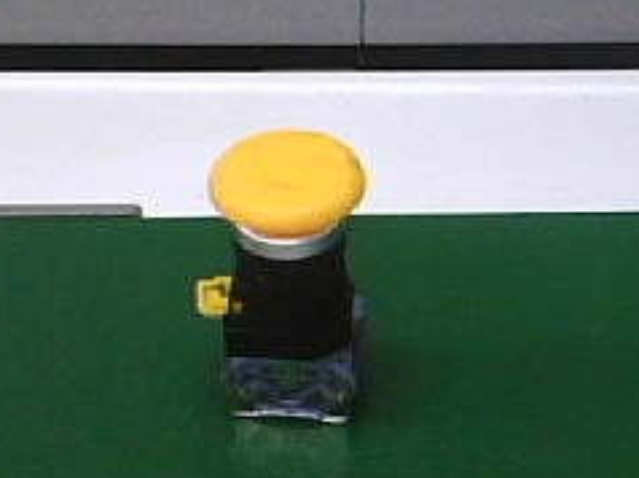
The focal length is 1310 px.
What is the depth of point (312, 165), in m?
0.321
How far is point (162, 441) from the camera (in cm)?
35.1
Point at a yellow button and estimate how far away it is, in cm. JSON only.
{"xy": [280, 186], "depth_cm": 31.7}
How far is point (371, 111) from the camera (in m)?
0.587
